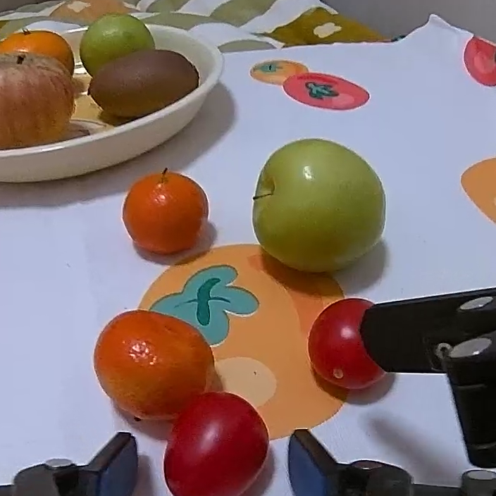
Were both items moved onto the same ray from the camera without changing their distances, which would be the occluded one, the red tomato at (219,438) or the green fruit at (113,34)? The green fruit.
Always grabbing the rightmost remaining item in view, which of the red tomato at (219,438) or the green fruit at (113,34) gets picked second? The green fruit.
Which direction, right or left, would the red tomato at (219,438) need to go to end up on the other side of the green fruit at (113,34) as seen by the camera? Left.
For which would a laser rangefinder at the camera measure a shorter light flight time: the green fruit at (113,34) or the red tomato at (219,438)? The red tomato.
